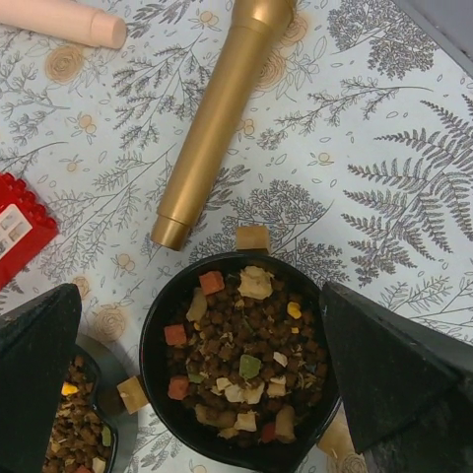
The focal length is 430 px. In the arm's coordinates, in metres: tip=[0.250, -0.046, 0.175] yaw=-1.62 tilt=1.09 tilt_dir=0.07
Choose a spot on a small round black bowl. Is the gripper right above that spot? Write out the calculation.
Small round black bowl: at (103, 370)
Going straight down, the gripper lands at: (248, 309)
Offset right in the picture ~ -0.106 m
Offset up in the picture ~ -0.041 m
Picture right, in the arm's axes = (cos(yaw), sin(yaw)) = (cos(-1.62), sin(-1.62)) = (-0.049, -0.999)
Picture up, in the arm's axes = (-sin(yaw), cos(yaw)) = (0.999, -0.049)
Move = offset right * picture right + offset up * picture up = -0.106 * (-0.049, -0.999) + (-0.041) * (0.999, -0.049) = (-0.036, 0.108) m
Goal = tip + move = (0.250, -0.046) + (-0.036, 0.108) = (0.214, 0.062) m
Distance to move = sqrt((-0.036)**2 + 0.108**2) = 0.114 m
Lined up (within 0.02 m)? 0.114 >= 0.02, so no
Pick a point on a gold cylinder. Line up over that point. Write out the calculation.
Gold cylinder: at (245, 48)
Going straight down, the gripper lands at: (248, 309)
Offset right in the picture ~ 0.003 m
Offset up in the picture ~ 0.192 m
Picture right, in the arm's axes = (cos(yaw), sin(yaw)) = (cos(-1.62), sin(-1.62)) = (-0.049, -0.999)
Picture up, in the arm's axes = (-sin(yaw), cos(yaw)) = (0.999, -0.049)
Move = offset right * picture right + offset up * picture up = 0.003 * (-0.049, -0.999) + 0.192 * (0.999, -0.049) = (0.192, -0.012) m
Goal = tip + move = (0.250, -0.046) + (0.192, -0.012) = (0.442, -0.058) m
Distance to move = sqrt(0.192**2 + (-0.012)**2) = 0.192 m
Already lined up (within 0.02 m)? 0.192 >= 0.02, so no
